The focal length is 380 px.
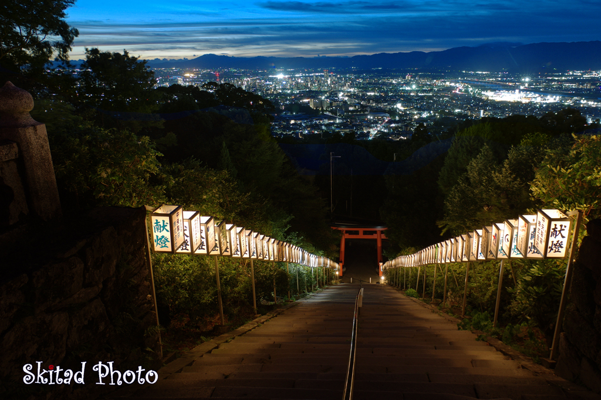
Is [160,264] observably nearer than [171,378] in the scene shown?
No

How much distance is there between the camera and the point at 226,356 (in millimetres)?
4887

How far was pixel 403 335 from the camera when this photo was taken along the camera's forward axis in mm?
6410

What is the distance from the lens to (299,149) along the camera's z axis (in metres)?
49.2

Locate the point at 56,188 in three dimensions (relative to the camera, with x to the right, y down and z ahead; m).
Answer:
(-2.67, -0.13, 4.11)

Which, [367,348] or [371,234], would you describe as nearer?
[367,348]

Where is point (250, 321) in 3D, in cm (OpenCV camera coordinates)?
(-100, 241, 747)

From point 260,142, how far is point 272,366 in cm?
2344

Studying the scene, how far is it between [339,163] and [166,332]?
4134 cm

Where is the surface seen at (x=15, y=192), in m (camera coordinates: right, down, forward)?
(-2.80, -0.08, 3.69)

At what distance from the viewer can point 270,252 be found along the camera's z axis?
11.4 m

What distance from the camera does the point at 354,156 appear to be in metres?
47.2

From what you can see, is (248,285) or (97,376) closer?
(97,376)

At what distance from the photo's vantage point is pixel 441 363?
4.61 metres

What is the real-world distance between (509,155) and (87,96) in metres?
22.0

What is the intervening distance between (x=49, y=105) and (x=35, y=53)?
5996mm

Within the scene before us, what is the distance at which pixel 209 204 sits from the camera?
9.58 m

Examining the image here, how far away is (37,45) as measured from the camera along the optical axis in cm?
1112

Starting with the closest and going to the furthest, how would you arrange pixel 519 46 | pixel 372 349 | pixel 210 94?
pixel 372 349
pixel 210 94
pixel 519 46

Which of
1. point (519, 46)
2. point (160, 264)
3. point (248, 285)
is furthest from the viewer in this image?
point (519, 46)

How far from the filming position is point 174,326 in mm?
6453

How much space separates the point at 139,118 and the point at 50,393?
1834 centimetres

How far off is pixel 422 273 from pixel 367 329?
10898 mm
